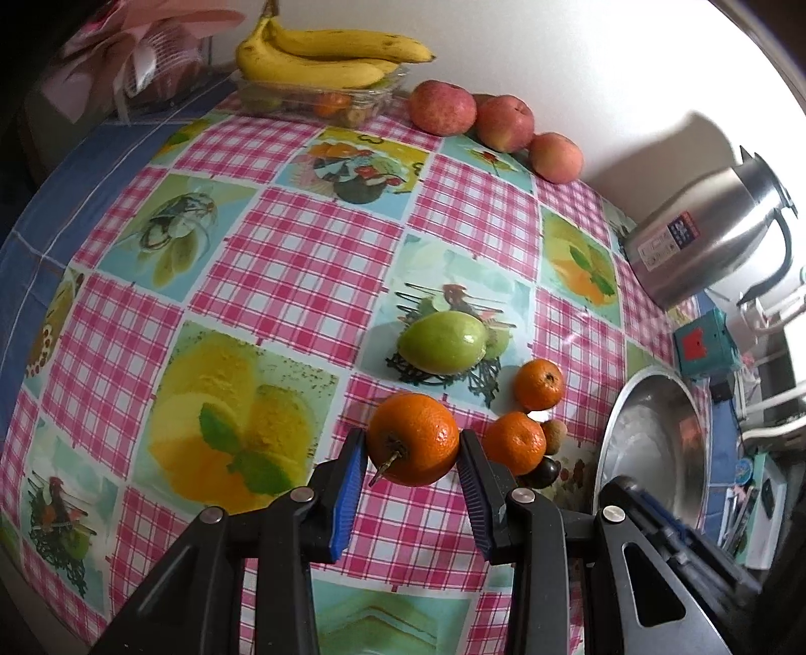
<question>Is the orange at (409,431) narrow enough relative to a 5 centimeters gripper opening?
A) Yes
B) No</question>
<answer>A)</answer>
<question>If the green fruit at (446,342) were pushed to the orange at (409,431), would it move closer to the viewer or farther from the viewer?
A) closer
B) farther</question>
<answer>A)</answer>
<question>The green fruit at (446,342) wider than 2 centimeters?
A) No
B) Yes</question>
<answer>B)</answer>
